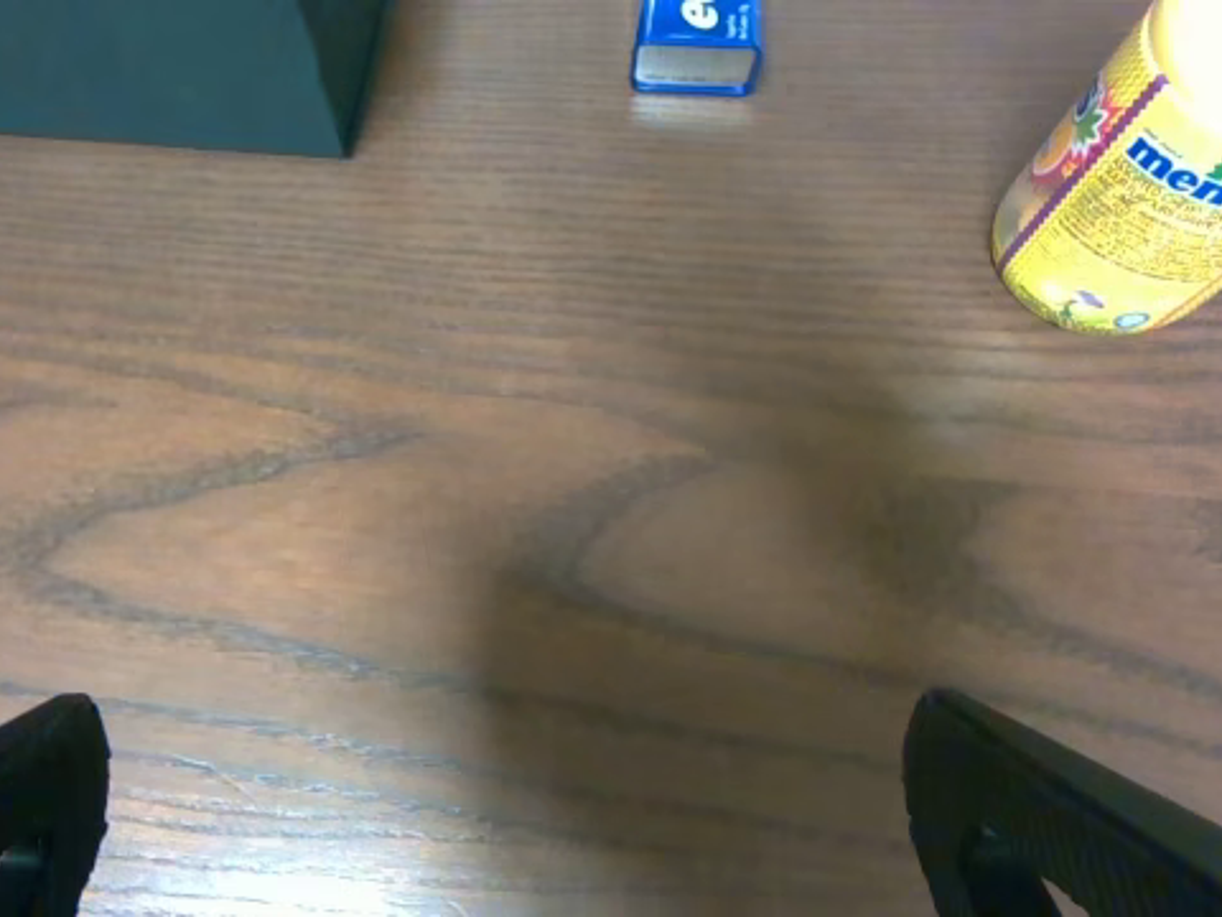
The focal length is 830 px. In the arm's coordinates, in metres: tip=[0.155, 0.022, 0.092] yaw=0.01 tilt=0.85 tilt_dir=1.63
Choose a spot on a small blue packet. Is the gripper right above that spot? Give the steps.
Small blue packet: at (696, 54)
Where the gripper would land: (518, 792)
Error right in the image ~ 0.054 m
Error up in the image ~ 0.208 m
Image right, in the arm's axes = (cos(yaw), sin(yaw)) = (cos(0.01), sin(0.01)) = (1.000, 0.010)
Image up, in the arm's axes = (-sin(yaw), cos(yaw)) = (-0.010, 1.000)
Move = error right * image right + error up * image up = 0.054 * (1.000, 0.010) + 0.208 * (-0.010, 1.000) = (0.052, 0.209) m
Goal = tip + move = (0.155, 0.022) + (0.052, 0.209) = (0.207, 0.231) m
Distance to move = sqrt(0.052**2 + 0.209**2) = 0.215 m
Lined up (within 0.02 m)? 0.215 >= 0.02, so no
